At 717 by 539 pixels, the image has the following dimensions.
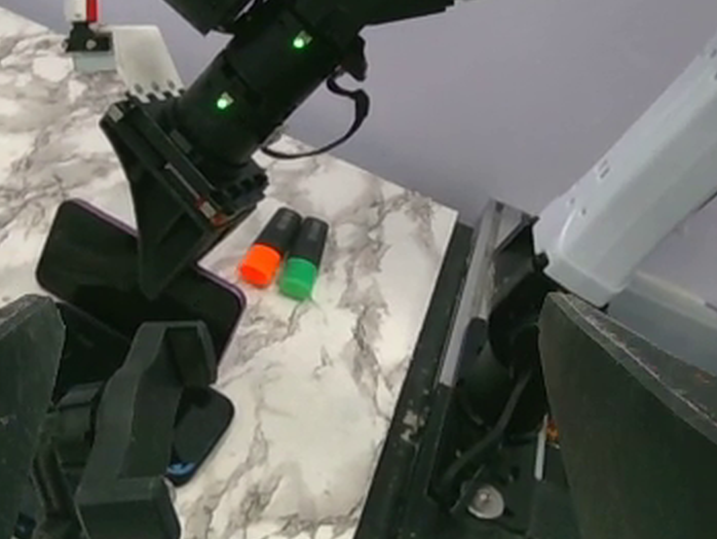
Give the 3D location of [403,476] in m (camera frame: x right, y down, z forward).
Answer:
(0.030, 0.137, 0.549)

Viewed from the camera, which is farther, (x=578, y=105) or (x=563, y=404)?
(x=578, y=105)

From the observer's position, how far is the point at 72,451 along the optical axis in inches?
9.95

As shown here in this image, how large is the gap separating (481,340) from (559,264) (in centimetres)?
18.3

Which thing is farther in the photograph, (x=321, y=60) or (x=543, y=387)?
(x=543, y=387)

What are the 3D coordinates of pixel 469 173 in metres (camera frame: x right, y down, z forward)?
(0.116, -0.102, 0.849)

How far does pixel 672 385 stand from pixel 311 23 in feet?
1.171

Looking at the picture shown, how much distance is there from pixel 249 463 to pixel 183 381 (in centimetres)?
24.5

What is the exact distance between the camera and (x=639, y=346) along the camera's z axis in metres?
0.115

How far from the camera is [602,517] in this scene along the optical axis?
0.387 ft

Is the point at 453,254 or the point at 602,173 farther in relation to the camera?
the point at 453,254

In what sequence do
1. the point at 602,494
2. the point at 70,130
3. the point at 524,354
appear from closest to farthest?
the point at 602,494, the point at 524,354, the point at 70,130

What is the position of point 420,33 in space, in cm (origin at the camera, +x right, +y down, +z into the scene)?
(6.1, -23.2, 78.3)

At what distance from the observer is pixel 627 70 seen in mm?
752

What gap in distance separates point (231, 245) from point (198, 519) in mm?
258

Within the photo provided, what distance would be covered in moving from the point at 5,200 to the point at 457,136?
1.449ft

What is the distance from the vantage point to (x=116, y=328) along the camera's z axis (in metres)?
0.547

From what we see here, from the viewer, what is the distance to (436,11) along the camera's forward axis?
409 millimetres

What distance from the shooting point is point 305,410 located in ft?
1.841

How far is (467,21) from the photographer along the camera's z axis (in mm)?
764

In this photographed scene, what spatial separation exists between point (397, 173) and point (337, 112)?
9.3cm

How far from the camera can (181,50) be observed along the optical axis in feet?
2.795

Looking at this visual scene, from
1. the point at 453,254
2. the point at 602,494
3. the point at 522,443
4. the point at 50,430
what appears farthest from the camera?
the point at 453,254
